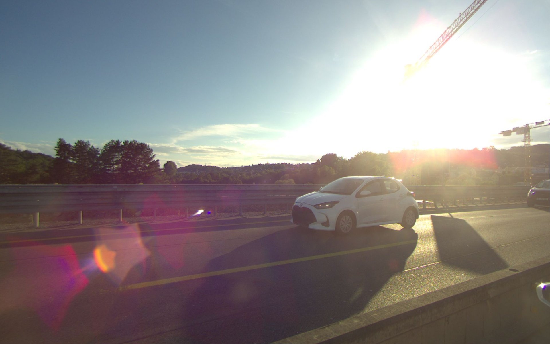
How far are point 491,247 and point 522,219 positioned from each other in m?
5.80

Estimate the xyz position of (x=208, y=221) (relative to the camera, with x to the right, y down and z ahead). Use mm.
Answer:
(-2046, 1361, 8459)

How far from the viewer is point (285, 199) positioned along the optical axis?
11.3 metres

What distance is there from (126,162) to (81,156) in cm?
1192

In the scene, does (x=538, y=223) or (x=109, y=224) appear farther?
(x=538, y=223)

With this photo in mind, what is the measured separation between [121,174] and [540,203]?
80.5m

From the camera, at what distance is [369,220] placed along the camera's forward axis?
752 cm

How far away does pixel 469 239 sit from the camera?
6838 mm

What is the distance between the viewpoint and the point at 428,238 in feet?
22.4

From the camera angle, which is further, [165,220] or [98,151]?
[98,151]

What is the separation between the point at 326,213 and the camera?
7.51 metres

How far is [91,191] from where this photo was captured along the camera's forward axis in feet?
27.3

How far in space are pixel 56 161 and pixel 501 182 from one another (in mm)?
93466

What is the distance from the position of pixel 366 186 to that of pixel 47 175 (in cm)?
9003

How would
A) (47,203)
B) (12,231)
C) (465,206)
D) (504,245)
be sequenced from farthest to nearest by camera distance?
1. (465,206)
2. (47,203)
3. (12,231)
4. (504,245)

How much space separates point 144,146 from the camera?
77543 mm

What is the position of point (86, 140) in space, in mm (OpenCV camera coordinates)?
(-52466, -8749, 77633)

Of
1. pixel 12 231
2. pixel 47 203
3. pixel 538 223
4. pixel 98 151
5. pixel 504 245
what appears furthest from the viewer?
pixel 98 151

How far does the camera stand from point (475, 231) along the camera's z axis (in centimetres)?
761

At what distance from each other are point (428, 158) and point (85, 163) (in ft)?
272

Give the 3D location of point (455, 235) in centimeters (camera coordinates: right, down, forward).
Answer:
(444, 148, 704)

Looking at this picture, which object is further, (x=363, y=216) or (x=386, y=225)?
(x=386, y=225)

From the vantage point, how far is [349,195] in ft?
24.8
